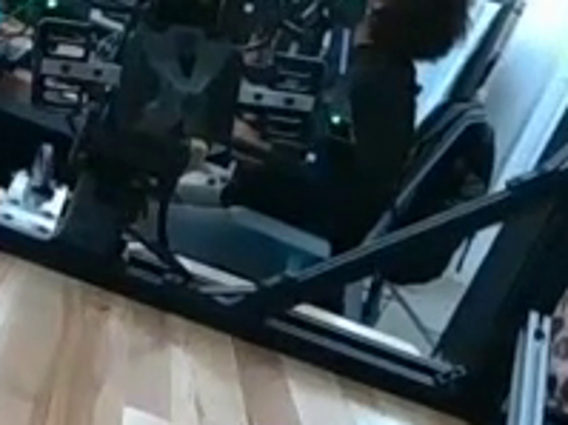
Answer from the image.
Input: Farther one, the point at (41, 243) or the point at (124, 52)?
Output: The point at (41, 243).
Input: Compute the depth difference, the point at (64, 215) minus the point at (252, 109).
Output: 0.169 meters.
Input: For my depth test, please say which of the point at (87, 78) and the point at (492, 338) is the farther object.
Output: The point at (492, 338).
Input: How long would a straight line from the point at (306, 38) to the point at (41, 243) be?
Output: 0.279 meters.
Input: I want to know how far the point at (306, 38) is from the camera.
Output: 0.623 meters.
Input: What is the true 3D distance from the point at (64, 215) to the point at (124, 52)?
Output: 0.238 meters.
